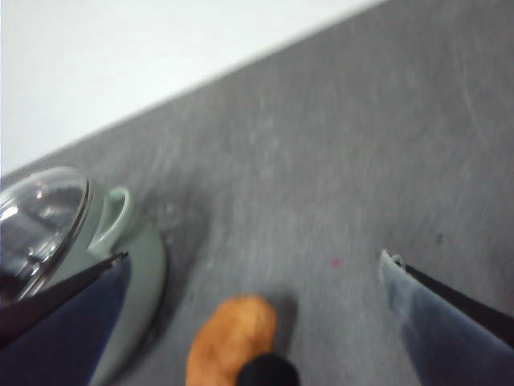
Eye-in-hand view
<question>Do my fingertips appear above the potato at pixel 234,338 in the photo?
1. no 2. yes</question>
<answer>2</answer>
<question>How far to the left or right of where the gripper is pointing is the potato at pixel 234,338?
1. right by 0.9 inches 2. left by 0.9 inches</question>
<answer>2</answer>
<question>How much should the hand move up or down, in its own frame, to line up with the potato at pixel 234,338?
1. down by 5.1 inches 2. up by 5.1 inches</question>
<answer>1</answer>
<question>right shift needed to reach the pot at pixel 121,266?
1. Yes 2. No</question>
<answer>2</answer>
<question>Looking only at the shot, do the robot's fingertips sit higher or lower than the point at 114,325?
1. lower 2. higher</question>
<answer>2</answer>
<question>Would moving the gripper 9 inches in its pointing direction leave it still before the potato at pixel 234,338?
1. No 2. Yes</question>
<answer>1</answer>
